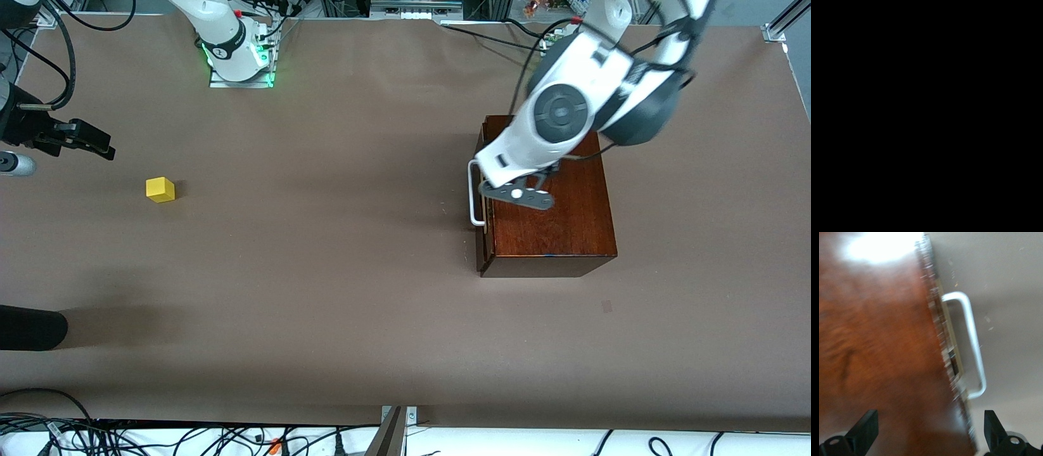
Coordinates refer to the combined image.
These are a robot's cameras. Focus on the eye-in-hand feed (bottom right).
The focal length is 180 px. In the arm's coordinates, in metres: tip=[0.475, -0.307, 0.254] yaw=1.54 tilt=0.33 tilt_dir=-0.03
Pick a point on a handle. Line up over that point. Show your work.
Handle: pixel (974, 344)
Spot straight below the gripper: (933, 380)
Offset right in the picture ≈ 0.085 m
Offset up in the picture ≈ -0.045 m (measured parallel to the ground, though from here the point appears above the landing spot)
Picture right, in the arm's axes = (cos(yaw), sin(yaw)) = (cos(1.54), sin(1.54)) = (0.031, 1.000)
Picture up, in the arm's axes = (-sin(yaw), cos(yaw)) = (-1.000, 0.031)
Move = offset right × picture right + offset up × picture up = 0.085 × (0.031, 1.000) + (-0.045) × (-1.000, 0.031) = (0.048, 0.084) m
Goal = tip + move = (0.475, -0.307) + (0.048, 0.084) = (0.523, -0.223) m
Distance to move = √(0.048² + 0.084²) = 0.097 m
Already lined up (within 0.02 m)? 0.097 ≥ 0.02, so no
